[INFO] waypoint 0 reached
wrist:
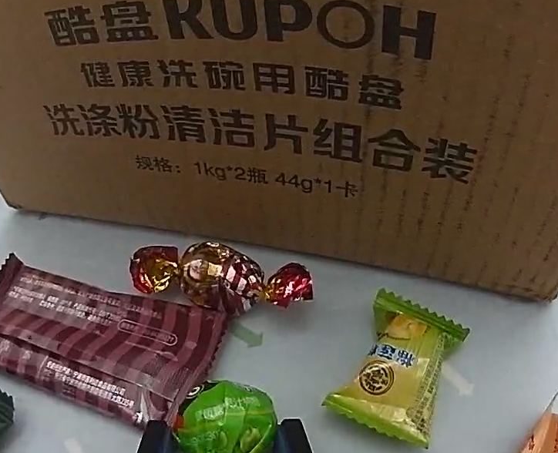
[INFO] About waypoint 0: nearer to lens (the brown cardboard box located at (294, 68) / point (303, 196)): the brown cardboard box located at (294, 68)
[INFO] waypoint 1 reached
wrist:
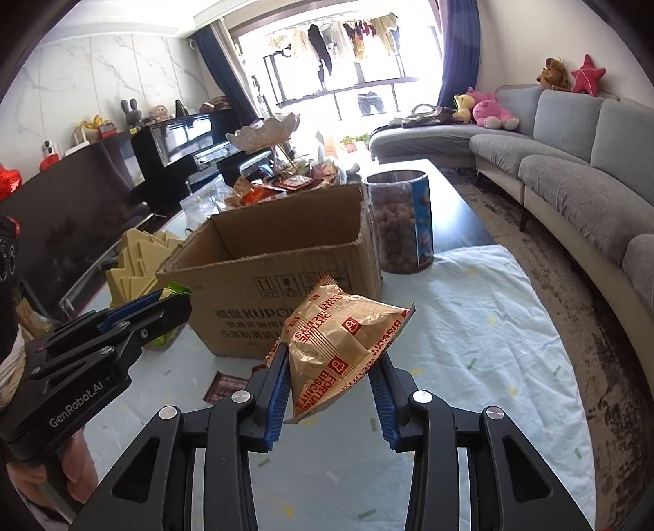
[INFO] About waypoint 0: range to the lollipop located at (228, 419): 4.0 inches
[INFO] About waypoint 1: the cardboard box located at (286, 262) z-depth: 7.4 inches
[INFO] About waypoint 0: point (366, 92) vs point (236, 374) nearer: point (366, 92)
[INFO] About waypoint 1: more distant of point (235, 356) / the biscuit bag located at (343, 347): point (235, 356)
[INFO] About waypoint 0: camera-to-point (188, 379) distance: 5.0 inches
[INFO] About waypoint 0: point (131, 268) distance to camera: 5.9 inches
